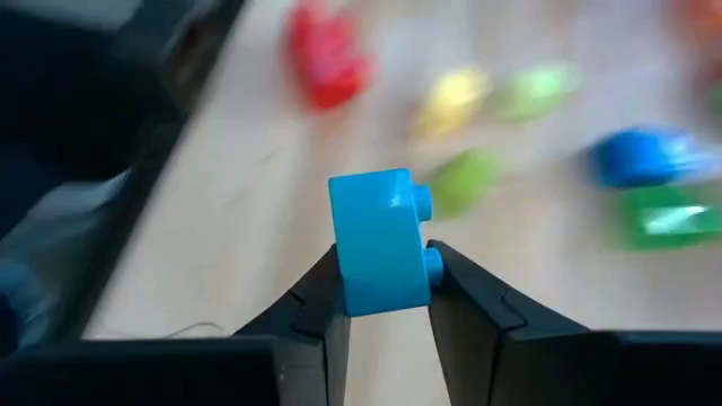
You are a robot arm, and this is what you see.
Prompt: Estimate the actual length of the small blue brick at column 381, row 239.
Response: Approximately 3.2 centimetres.

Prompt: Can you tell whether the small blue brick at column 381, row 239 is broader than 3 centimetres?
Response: No.

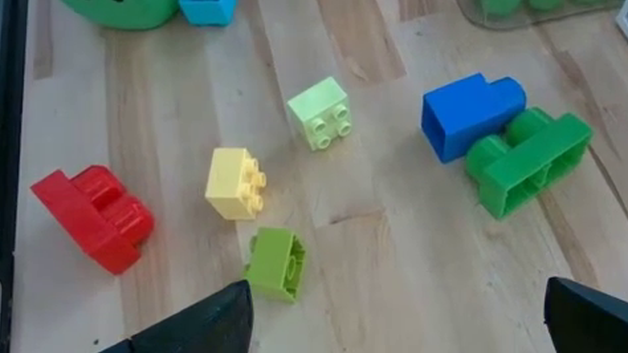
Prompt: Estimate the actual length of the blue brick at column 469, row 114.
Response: Approximately 6.1 centimetres.

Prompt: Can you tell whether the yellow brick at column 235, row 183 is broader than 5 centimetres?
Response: No.

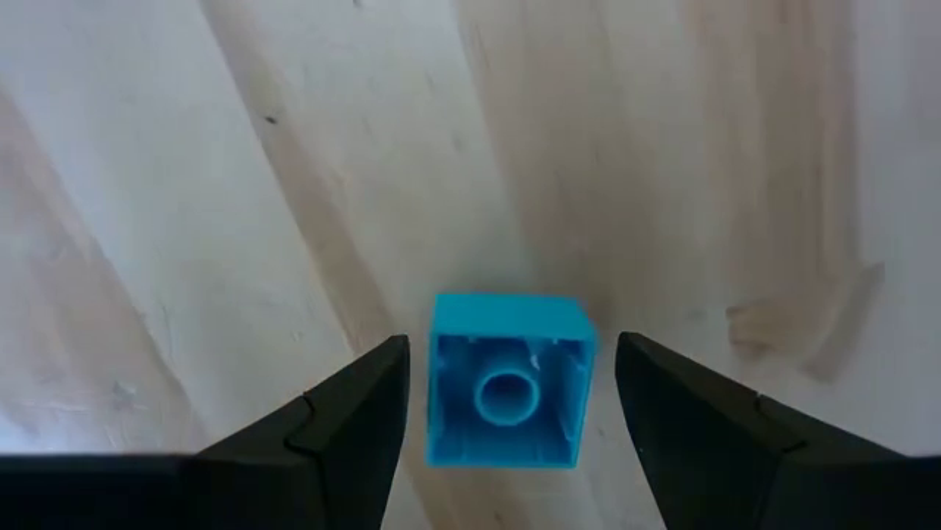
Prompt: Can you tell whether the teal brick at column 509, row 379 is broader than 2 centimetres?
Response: Yes.

